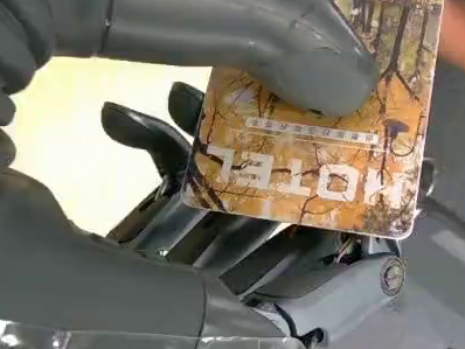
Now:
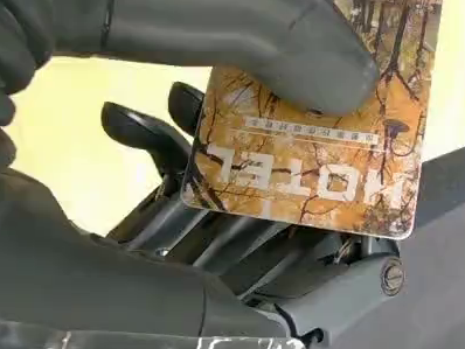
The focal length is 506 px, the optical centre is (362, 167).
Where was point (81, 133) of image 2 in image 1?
out of view
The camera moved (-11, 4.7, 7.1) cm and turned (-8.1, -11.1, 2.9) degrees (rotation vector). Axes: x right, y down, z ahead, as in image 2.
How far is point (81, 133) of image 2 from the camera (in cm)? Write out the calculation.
Match in image 1: out of view, so can't triangulate
Depth ≈ 27.8 cm
